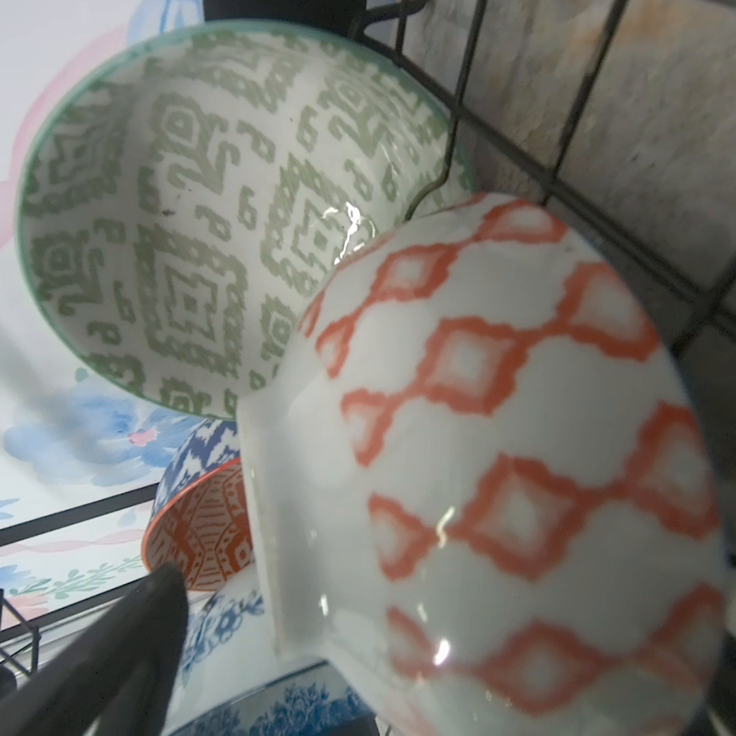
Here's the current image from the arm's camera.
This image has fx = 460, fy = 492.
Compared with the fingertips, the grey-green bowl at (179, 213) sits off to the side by sixty-two millimetres left.
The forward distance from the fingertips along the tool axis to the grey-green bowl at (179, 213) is seventy-one millimetres.
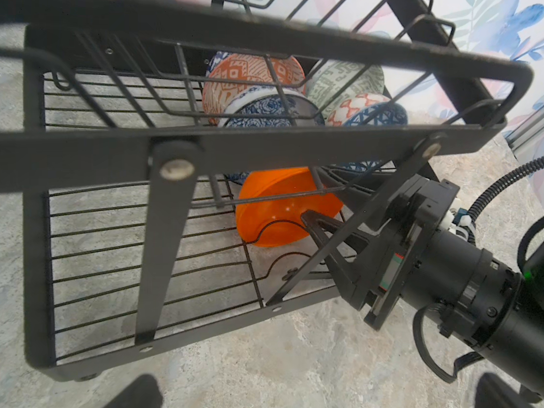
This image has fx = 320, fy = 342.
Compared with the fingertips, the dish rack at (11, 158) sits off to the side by sixty millimetres left.
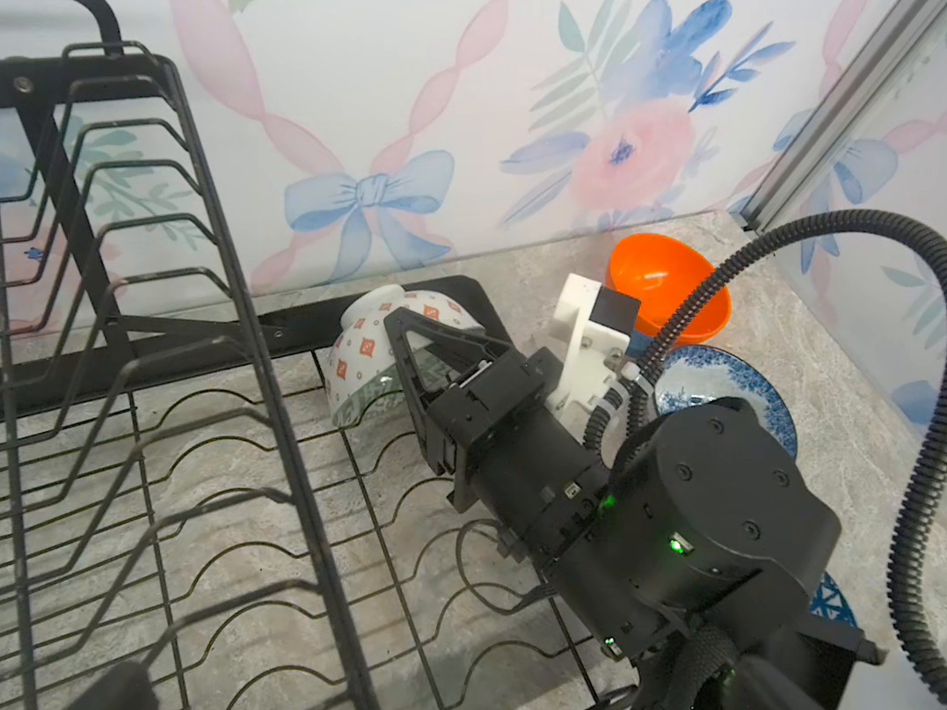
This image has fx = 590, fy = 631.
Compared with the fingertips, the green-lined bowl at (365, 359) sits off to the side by forty-one millimetres left.
